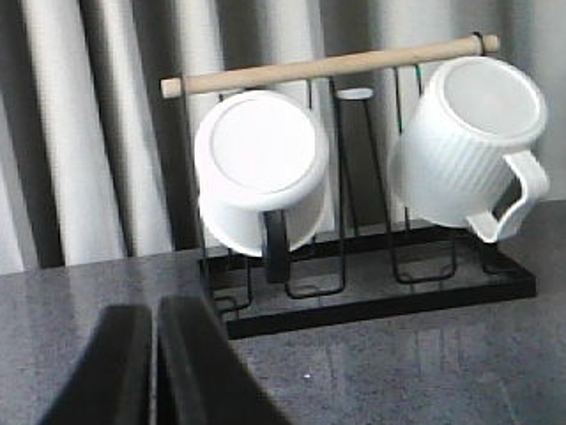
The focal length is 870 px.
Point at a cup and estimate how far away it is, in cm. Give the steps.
Pixel: (476, 124)
Edge pixels: (438, 223), (523, 74)
Apparent size = sqrt((523 - 438)^2 + (223 - 74)^2) = 172 px
True size ≈ 11.6 cm
Depth = focal length * true size / apparent size = 870 * 11.6 / 172 = 58.7 cm
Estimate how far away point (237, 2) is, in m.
0.772
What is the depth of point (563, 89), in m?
0.793
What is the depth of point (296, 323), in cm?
59.7
